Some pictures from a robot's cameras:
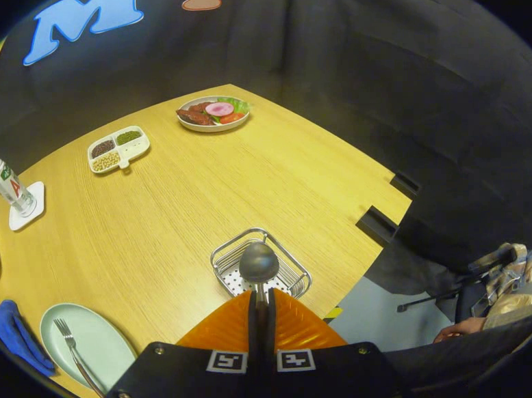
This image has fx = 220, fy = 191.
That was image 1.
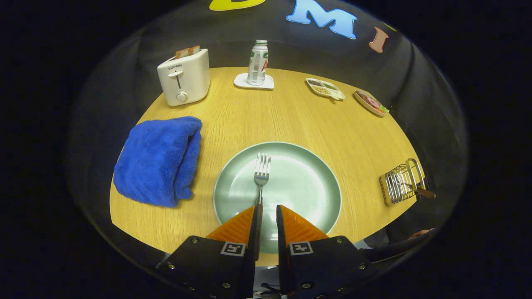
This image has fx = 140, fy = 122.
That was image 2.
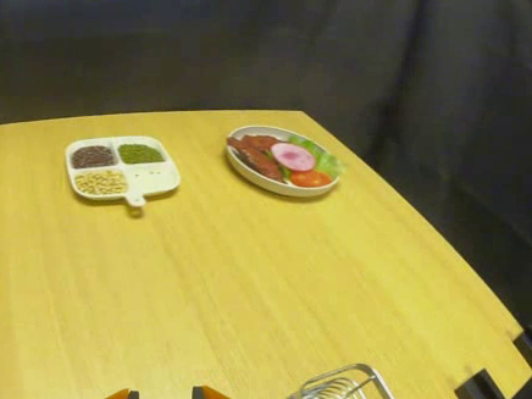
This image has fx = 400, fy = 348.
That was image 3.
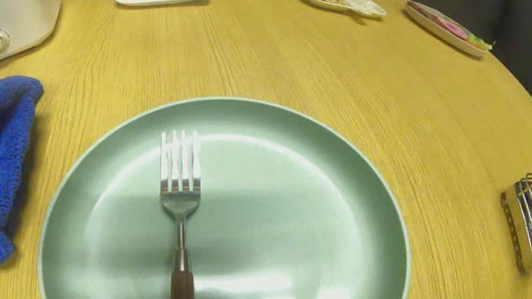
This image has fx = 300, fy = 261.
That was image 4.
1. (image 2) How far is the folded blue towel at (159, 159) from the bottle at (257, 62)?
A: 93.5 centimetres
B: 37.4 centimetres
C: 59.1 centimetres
B
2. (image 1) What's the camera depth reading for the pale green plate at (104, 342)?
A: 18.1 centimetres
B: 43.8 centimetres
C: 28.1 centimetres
A
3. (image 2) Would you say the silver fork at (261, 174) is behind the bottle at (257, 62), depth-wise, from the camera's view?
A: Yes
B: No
B
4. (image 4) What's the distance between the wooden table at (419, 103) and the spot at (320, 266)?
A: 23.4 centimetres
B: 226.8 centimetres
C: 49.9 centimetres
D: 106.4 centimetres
A
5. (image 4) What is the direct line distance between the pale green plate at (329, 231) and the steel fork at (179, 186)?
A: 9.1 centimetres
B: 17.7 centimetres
A
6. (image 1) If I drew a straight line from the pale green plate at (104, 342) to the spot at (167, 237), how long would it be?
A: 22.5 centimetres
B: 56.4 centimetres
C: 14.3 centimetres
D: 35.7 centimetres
A
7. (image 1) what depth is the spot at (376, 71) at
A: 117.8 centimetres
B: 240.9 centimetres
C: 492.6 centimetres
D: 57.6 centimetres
D
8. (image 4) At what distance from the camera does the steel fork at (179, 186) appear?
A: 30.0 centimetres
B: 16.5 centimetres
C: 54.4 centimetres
B
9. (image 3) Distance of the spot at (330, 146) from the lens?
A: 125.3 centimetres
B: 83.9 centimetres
B
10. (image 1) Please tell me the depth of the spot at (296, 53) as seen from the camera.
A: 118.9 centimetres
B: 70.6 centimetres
B
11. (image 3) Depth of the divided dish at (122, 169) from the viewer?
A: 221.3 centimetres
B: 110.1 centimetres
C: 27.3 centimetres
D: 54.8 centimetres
D
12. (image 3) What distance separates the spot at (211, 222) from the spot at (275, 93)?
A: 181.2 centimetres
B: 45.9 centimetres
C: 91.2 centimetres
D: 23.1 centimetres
B
